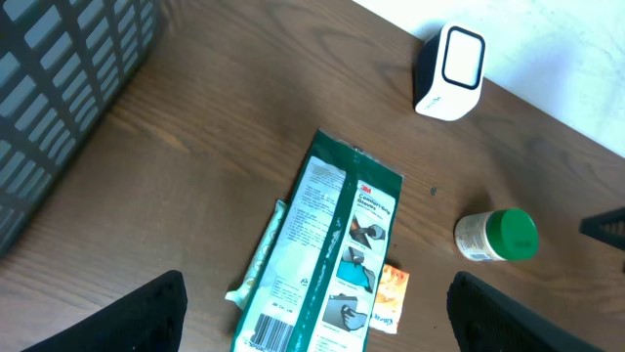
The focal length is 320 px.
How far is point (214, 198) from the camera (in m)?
0.366
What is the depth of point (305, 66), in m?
0.458
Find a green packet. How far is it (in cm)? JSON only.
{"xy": [309, 307], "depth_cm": 32.6}
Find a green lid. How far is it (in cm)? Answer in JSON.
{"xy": [511, 226], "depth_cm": 40.4}
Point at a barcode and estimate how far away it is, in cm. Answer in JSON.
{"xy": [271, 330], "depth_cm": 30.8}
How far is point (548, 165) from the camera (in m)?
0.596
